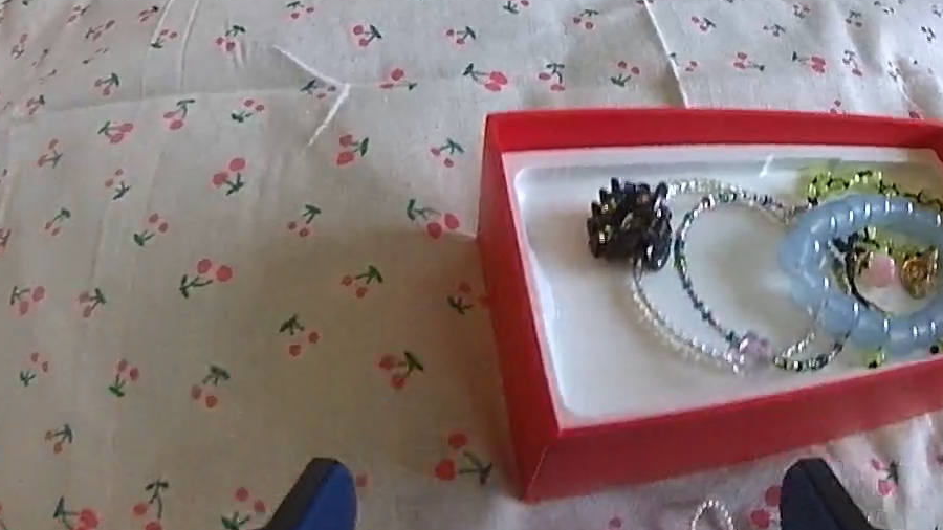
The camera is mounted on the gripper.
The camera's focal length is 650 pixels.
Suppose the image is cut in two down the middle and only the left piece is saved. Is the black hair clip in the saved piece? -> no
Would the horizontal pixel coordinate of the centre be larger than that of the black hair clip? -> no
